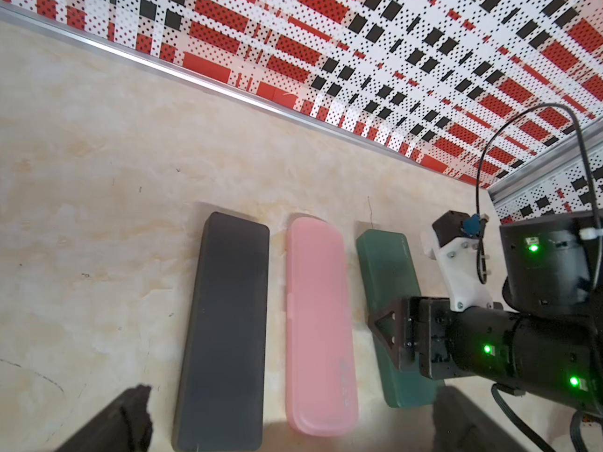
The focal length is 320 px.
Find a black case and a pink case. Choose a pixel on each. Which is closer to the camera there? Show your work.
Black case: at (223, 367), depth ~ 26.3 cm
Pink case: at (322, 397), depth ~ 30.2 cm
Compare the depths: 26.3 < 30.2
Closer: black case
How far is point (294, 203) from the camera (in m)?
0.413
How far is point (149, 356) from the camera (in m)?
0.264
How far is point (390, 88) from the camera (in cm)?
52.0
